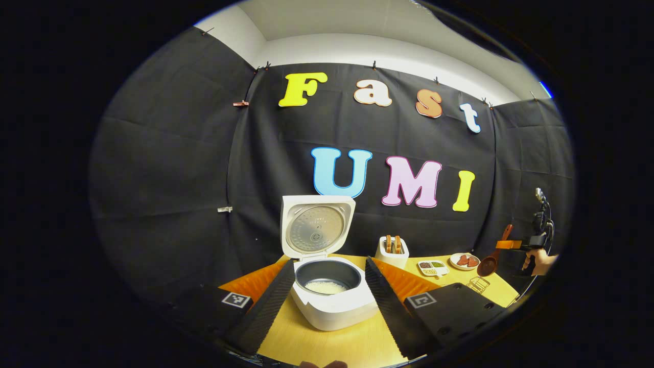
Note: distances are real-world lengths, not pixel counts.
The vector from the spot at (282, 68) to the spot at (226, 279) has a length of 172.2 cm.
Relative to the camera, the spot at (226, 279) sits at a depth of 77.5 cm.
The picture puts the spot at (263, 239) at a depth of 92.2 cm.
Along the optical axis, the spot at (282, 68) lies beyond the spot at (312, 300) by 57.7 cm.
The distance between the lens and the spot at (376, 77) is 83.1 cm.
